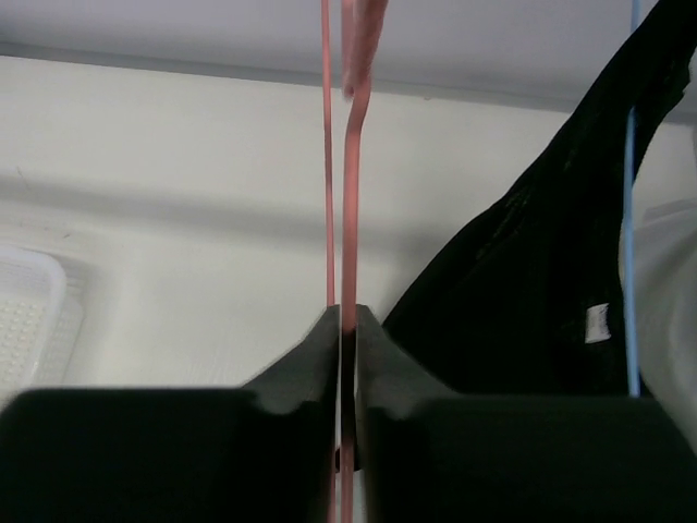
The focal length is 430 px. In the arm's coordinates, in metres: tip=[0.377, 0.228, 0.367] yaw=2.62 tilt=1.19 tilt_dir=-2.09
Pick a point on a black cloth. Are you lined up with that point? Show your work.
Black cloth: pixel (492, 316)
Where the gripper would land if it went straight down: (352, 375)
Gap right in the picture ≈ 0.110 m
Gap up in the picture ≈ 0.035 m
Picture right, in the arm's axes = (cos(yaw), sin(yaw)) = (cos(2.62), sin(2.62)) = (-0.867, 0.498)
Picture up, in the arm's axes = (-sin(yaw), cos(yaw)) = (-0.498, -0.867)
Move = gap right × picture right + gap up × picture up = 0.110 × (-0.867, 0.498) + 0.035 × (-0.498, -0.867) = (-0.113, 0.024) m
Target = tip + move = (0.377, 0.228) + (-0.113, 0.024) = (0.264, 0.252) m
Distance to move = √((-0.113)² + 0.024²) = 0.116 m
Lined up (within 0.02 m)? 0.116 ≥ 0.02, so no
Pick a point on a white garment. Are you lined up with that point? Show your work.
White garment: pixel (667, 236)
Where the gripper would land if it went straight down: (352, 375)
Gap right in the picture ≈ 0.248 m
Gap up in the picture ≈ 0.094 m
Picture right, in the arm's axes = (cos(yaw), sin(yaw)) = (cos(2.62), sin(2.62)) = (-0.867, 0.498)
Picture up, in the arm's axes = (-sin(yaw), cos(yaw)) = (-0.498, -0.867)
Move = gap right × picture right + gap up × picture up = 0.248 × (-0.867, 0.498) + 0.094 × (-0.498, -0.867) = (-0.262, 0.042) m
Target = tip + move = (0.377, 0.228) + (-0.262, 0.042) = (0.115, 0.270) m
Distance to move = √((-0.262)² + 0.042²) = 0.265 m
Lined up (within 0.02 m)? 0.265 ≥ 0.02, so no
